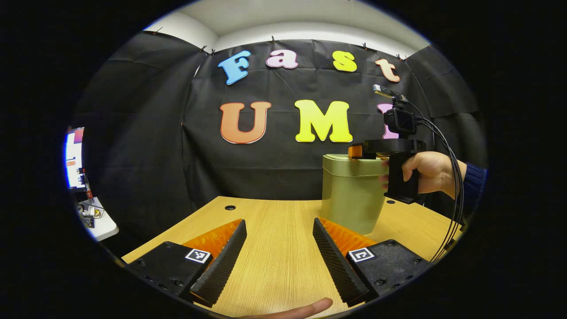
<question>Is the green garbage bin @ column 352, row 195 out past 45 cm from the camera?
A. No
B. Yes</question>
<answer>A.</answer>
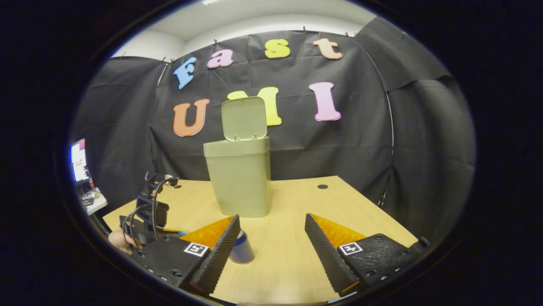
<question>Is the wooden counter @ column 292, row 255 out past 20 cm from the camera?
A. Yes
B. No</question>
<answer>A.</answer>
